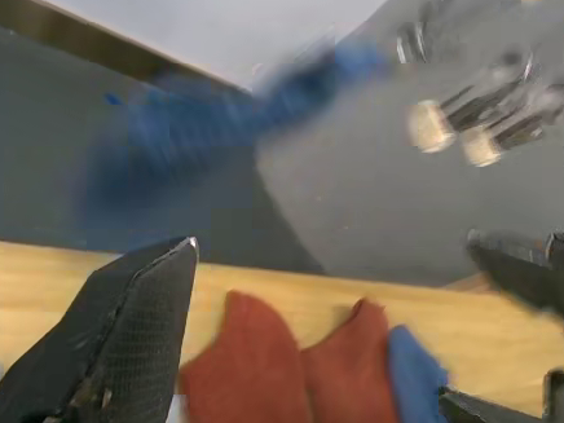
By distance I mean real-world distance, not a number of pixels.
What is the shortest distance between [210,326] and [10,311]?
105 millimetres

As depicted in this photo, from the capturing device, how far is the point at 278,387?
0.319 metres

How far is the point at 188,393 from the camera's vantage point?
0.283 meters

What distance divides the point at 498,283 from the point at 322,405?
178mm

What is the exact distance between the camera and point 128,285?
76 mm

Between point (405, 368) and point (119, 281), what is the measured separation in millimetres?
351

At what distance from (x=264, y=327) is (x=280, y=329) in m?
0.012

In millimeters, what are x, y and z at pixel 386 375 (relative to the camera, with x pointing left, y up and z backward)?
(-79, -125, -380)

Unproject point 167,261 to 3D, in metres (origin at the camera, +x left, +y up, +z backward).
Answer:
(0.020, -0.009, -0.091)

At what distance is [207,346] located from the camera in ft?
0.995

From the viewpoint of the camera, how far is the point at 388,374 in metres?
0.380

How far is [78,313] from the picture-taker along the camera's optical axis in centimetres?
7.1

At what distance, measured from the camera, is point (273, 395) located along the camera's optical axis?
12.38 inches

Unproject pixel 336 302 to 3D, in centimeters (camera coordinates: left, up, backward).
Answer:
(-4.2, -6.9, -38.5)

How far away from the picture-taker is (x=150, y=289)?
0.268 ft

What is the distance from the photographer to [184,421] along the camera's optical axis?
27.7 cm
